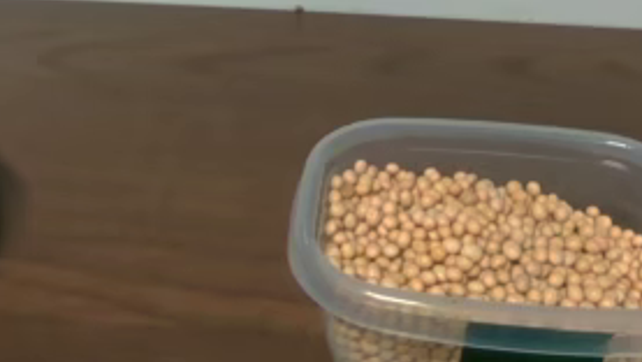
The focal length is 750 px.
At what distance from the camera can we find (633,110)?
1.584ft

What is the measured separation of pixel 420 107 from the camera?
1.586 feet

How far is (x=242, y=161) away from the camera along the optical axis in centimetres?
43.3

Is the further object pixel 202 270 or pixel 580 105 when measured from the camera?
pixel 580 105

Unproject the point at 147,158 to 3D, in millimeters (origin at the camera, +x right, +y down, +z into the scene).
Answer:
(-100, -13, 434)

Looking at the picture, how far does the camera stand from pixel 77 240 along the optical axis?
37.6 cm

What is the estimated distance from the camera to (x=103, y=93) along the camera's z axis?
495mm

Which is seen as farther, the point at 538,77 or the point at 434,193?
the point at 538,77

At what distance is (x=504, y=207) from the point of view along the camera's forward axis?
1.025ft

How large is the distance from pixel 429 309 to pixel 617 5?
440 millimetres

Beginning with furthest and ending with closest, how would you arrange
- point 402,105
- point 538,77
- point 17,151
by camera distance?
point 538,77 > point 402,105 > point 17,151

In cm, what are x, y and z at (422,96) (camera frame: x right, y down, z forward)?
(6.7, -5.6, 49.5)

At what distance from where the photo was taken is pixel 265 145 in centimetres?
44.7

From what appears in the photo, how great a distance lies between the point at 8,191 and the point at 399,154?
22.0 centimetres

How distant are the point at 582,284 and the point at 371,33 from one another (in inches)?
13.16

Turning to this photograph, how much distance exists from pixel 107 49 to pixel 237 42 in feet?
0.313

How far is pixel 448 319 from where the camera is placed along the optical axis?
0.239 meters

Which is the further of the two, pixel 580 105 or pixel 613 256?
pixel 580 105

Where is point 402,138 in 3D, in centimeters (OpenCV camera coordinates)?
(3.5, -1.9, 32.5)

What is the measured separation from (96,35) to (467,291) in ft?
1.318

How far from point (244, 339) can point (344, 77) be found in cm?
24.1

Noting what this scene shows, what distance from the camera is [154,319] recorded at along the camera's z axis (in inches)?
13.16

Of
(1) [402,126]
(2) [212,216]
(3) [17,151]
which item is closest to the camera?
(1) [402,126]
